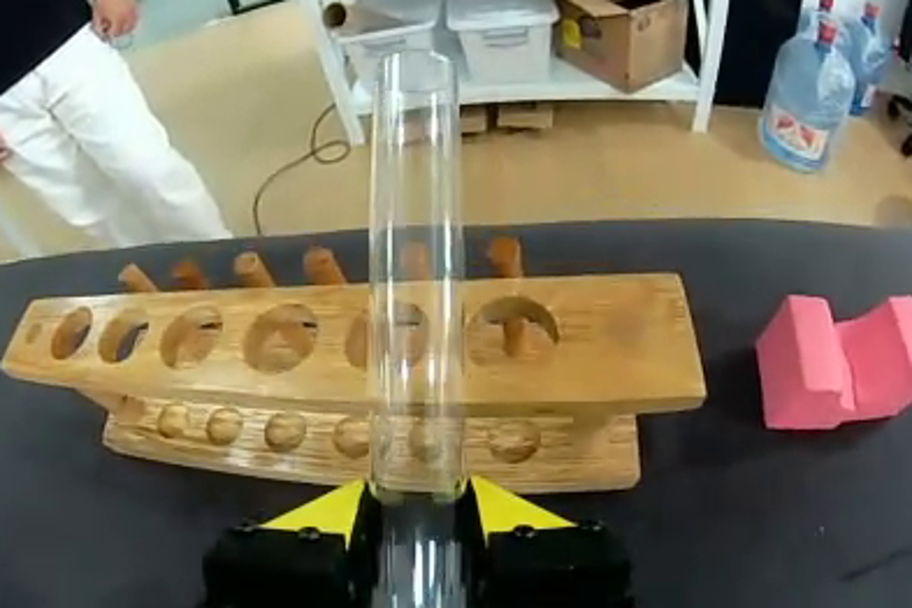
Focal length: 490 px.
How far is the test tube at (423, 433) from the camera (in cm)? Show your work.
Real size ~ 1.9 cm
Endpoints: (372, 433), (462, 433)
Size in pixels = 462 - 372 = 90 px
Depth = focal length * real size / size in pixels = 490 * 1.9 / 90 = 10.3 cm
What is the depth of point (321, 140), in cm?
165.7
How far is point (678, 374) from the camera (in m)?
0.099
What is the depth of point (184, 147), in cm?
185.9
